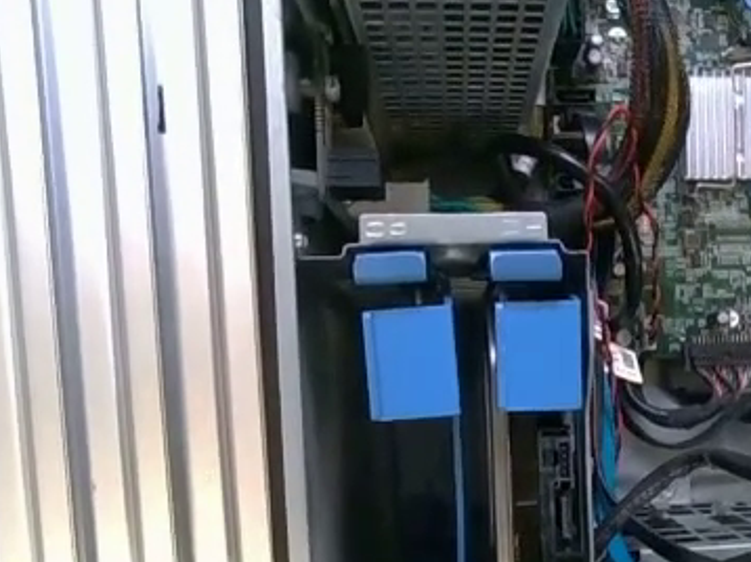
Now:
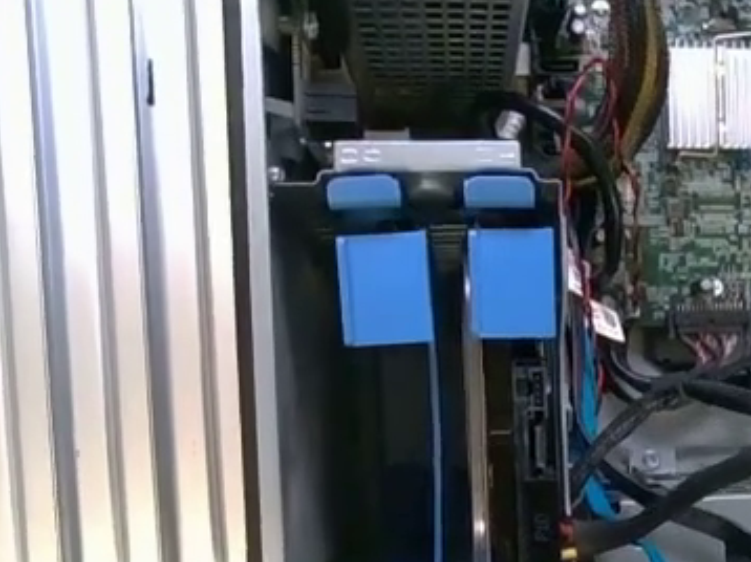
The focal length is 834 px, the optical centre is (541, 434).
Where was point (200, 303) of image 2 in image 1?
[214, 334]
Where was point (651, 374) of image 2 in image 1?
[667, 406]
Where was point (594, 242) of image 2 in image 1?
[612, 275]
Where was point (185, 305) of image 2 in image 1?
[199, 337]
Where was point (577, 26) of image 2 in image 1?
[594, 55]
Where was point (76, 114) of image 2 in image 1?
[87, 144]
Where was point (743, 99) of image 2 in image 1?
out of view
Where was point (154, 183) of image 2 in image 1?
[166, 214]
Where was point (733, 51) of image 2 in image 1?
out of view
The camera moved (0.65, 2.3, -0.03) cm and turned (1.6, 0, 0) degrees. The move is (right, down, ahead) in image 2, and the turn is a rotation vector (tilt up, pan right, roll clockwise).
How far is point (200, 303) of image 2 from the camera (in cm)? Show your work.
Match in image 1: (214, 334)
Lens distortion: small
Corrected for the turn = (214, 334) rotated by (-1.6, 0, 0) degrees = (215, 358)
Parallax in y = 358 - 303 = 55 px
Pixels from centre = 358 - 434 = -76 px
Depth = (focal length * move down - pixels from centre * move ahead) / parallax = (834 * 2.3 - (-76) * (-0.03)) / 55 = (1918.2 - 2.28) / 55 = 1915.92 / 55 = 34.8 cm
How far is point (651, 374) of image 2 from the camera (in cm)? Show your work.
Match in image 1: (667, 406)
Lens distortion: small
Corrected for the turn = (667, 406) rotated by (-1.6, 0, 0) degrees = (667, 429)
Parallax in y = 429 - 374 = 55 px
Pixels from centre = 429 - 434 = -5 px
Depth = (focal length * move down - pixels from centre * move ahead) / parallax = (834 * 2.3 - (-5) * (-0.03)) / 55 = (1918.2 - 0.15) / 55 = 1918.05 / 55 = 34.9 cm
